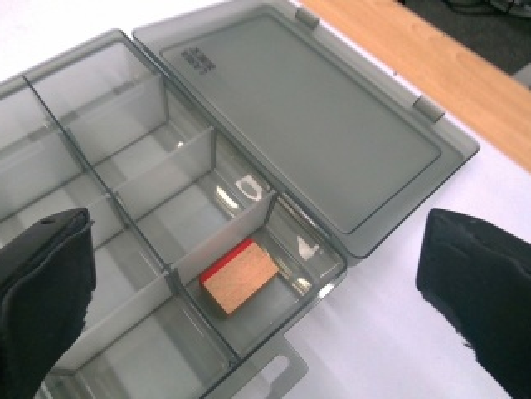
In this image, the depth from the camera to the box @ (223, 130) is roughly twenty centimetres.
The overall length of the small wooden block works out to four centimetres.
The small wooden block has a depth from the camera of eighteen centimetres.
